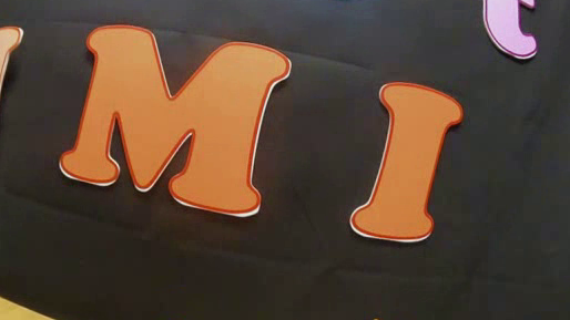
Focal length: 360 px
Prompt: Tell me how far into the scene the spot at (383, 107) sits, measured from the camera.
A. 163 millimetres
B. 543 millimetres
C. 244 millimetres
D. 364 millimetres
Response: B.

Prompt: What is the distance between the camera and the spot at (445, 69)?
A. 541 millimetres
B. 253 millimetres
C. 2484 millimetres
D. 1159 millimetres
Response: A.

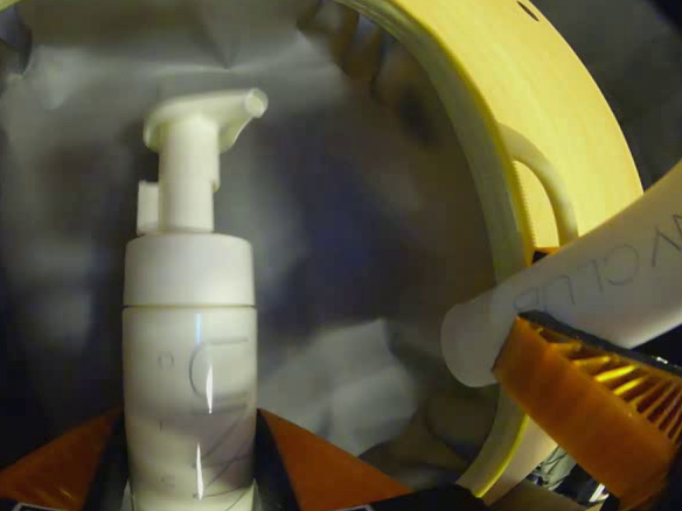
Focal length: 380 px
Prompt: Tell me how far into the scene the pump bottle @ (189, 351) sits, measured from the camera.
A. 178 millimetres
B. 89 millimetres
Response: B.

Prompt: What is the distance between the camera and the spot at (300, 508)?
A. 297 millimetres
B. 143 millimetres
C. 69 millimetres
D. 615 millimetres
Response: C.

